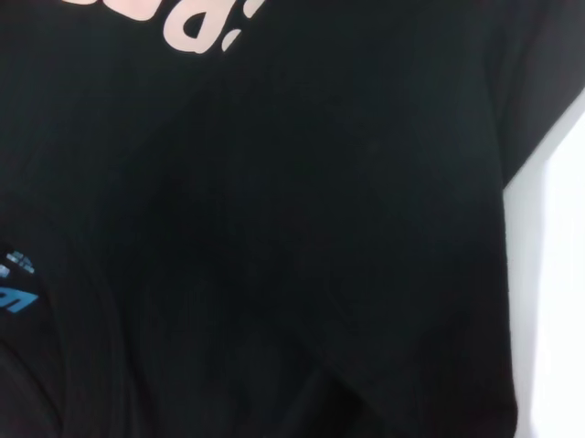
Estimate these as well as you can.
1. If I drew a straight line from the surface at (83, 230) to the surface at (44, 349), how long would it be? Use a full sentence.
Measured point to point, the surface at (83, 230) and the surface at (44, 349) are 0.055 metres apart.
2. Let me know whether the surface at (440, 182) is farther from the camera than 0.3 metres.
No
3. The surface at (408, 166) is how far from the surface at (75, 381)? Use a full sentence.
The distance separating the surface at (75, 381) and the surface at (408, 166) is roughly 0.165 metres.
